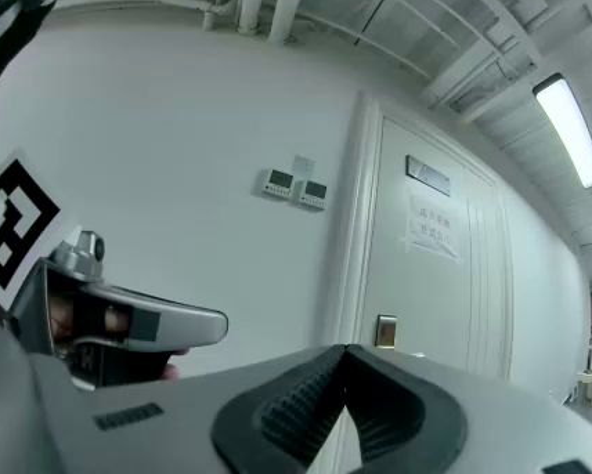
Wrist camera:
Q1. how far apart the spot at pixel x=509, y=169 and the lock plate seen at x=386, y=333
I need it in cm. Number only.
A1. 177.7

Q2. Let me know the depth of the lock plate seen at x=386, y=333. I need it in cm. Number only.
A2. 58.9

Q3. How far back from the lens is the spot at pixel x=174, y=274 in cm? Number only.
A3. 53.1

Q4. I want the one farther from the camera, the spot at pixel x=163, y=156 or the spot at pixel x=527, y=194.
A4. spot at pixel x=527, y=194

Q5. For this image, determine the depth of the spot at pixel x=257, y=277. I need it in cm. Number only.
A5. 57.4

Q6. Let me check the distance from the spot at pixel x=527, y=194 to the spot at pixel x=257, y=277. I need it in cm. Number only.
A6. 223.3

Q7. The spot at pixel x=174, y=274 to the spot at pixel x=364, y=264, how far in cm? Number only.
A7. 54.8

Q8. How far does the spot at pixel x=540, y=237 sit from the spot at pixel x=163, y=156 in cm? Number only.
A8. 250.1

